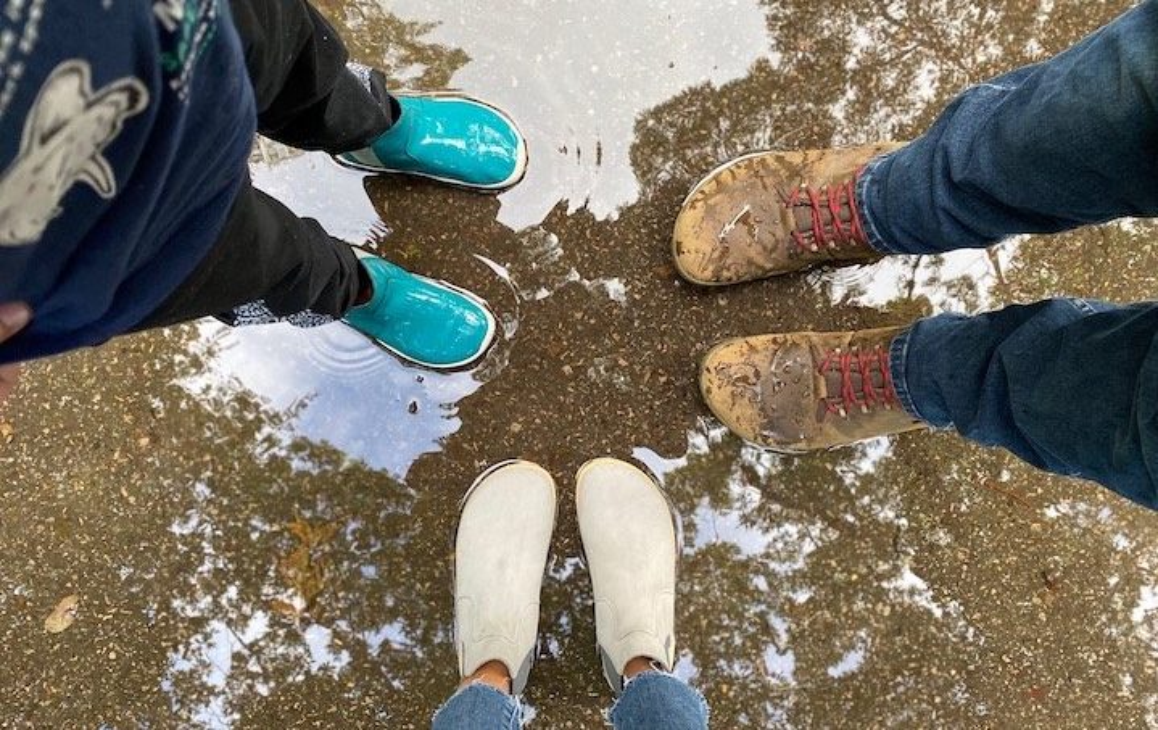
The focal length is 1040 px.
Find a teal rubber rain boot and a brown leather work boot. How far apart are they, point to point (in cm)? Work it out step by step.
Teal rubber rain boot: at (448, 144), depth ≈ 85.7 cm
Brown leather work boot: at (773, 216), depth ≈ 87.2 cm
Offset in the image plane ≈ 27.8 cm
Depth offset = 87.2 − 85.7 = 1.5 cm
Straight-line distance = √(offset in the image plane² + depth offset²) = √(27.8² + 1.5²) = 27.8 cm
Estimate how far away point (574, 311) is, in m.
0.90
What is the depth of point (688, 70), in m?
0.90
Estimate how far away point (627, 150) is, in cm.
90.0
